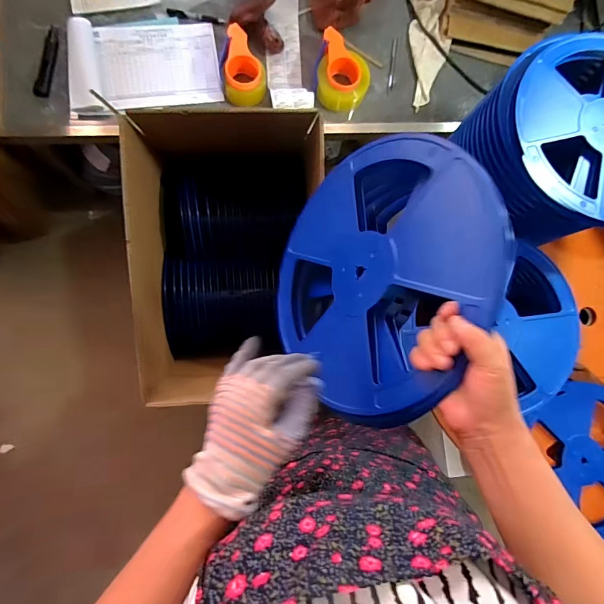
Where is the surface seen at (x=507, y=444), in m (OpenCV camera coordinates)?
(0.177, 0.122, 0.331)

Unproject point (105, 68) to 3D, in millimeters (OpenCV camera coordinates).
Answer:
(-442, -527, 877)

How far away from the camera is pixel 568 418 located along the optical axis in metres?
0.79

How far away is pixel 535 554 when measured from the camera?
1.042 feet

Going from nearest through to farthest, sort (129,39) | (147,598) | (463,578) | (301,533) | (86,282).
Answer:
(463,578), (301,533), (147,598), (129,39), (86,282)

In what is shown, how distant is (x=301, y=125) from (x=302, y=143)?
0.04m

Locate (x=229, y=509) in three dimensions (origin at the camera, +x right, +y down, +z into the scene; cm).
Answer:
(-5.9, 16.8, 31.1)

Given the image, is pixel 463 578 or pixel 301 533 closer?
pixel 463 578

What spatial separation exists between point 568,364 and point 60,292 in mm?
1488

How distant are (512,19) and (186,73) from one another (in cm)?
78.3

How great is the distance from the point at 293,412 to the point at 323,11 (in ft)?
3.21

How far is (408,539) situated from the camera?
10.11 inches

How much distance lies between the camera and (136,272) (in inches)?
30.09

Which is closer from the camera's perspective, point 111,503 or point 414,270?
point 414,270

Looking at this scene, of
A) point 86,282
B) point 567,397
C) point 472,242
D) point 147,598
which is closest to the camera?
point 147,598

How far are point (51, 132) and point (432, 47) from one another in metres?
0.92

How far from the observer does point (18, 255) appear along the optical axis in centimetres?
125.8

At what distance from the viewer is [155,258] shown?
0.91 m

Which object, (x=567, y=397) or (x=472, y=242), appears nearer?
(x=472, y=242)

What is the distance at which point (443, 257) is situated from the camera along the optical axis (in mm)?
414

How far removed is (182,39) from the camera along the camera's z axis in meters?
0.91

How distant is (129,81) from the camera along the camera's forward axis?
89.3 cm

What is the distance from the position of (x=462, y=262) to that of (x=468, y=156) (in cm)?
10.4
